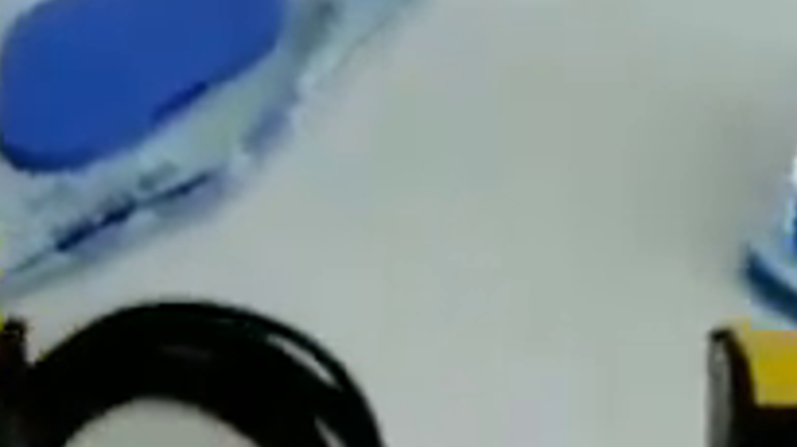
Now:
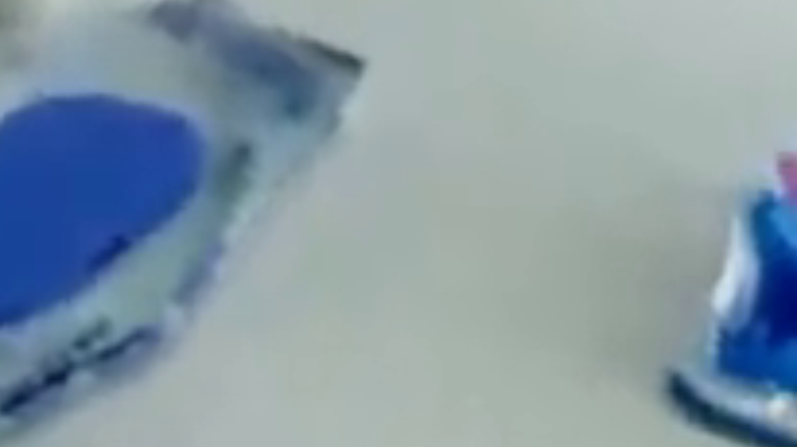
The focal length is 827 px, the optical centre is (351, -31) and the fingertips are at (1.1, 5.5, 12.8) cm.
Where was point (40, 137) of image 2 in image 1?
out of view
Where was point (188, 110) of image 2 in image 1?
out of view
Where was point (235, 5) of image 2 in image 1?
out of view
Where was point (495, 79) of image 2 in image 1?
out of view
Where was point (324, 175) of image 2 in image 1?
[409, 36]
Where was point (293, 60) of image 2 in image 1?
out of view
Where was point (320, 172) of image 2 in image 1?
[405, 34]
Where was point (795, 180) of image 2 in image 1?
out of view
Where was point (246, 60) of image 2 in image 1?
out of view
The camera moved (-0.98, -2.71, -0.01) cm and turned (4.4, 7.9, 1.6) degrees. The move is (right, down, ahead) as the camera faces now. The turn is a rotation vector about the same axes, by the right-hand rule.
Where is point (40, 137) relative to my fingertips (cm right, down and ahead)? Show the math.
In image 1: out of view, so can't triangulate
Depth by eye: about 27.5 cm
Right of the camera: about -11.0 cm
Down from the camera: about 6.0 cm
From the fingertips = (right, down, depth) - fingertips = (-11.0, 6.0, 27.5) - (1.1, 5.5, 12.8) = (-12.1, 0.5, 14.7) cm
Between the fingers? no
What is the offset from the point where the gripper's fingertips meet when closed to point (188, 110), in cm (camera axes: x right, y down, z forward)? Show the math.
In image 1: out of view, so can't triangulate
Depth by eye: about 29.3 cm
Right of the camera: about -5.9 cm
Down from the camera: about 5.1 cm
From the fingertips = (right, down, depth) - fingertips = (-5.9, 5.1, 29.3) - (1.1, 5.5, 12.8) = (-7.0, -0.4, 16.5) cm
Between the fingers? no
